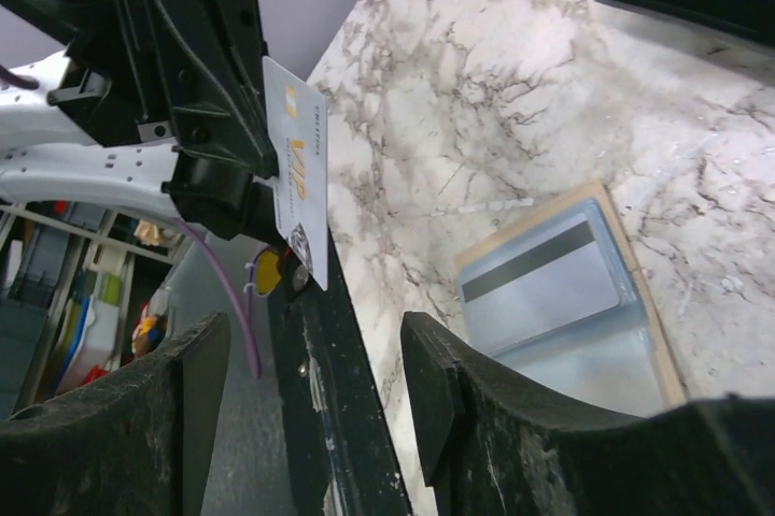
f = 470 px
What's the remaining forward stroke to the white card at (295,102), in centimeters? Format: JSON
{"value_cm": 7.1}
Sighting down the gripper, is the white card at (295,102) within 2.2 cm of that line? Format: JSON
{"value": false}
